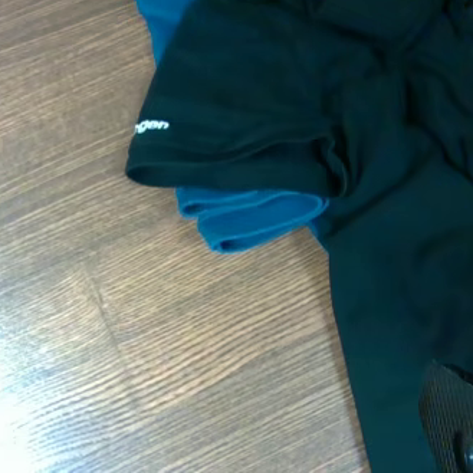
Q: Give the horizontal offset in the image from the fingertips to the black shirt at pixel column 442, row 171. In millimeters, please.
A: Right by 135 millimetres
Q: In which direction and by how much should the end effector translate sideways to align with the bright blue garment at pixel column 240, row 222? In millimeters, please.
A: Right by 18 millimetres
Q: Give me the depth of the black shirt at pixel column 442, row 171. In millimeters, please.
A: 270 millimetres
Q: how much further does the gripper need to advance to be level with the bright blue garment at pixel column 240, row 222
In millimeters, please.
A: 173 millimetres
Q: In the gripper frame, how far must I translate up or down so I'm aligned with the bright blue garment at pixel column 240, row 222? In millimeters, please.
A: Down by 47 millimetres
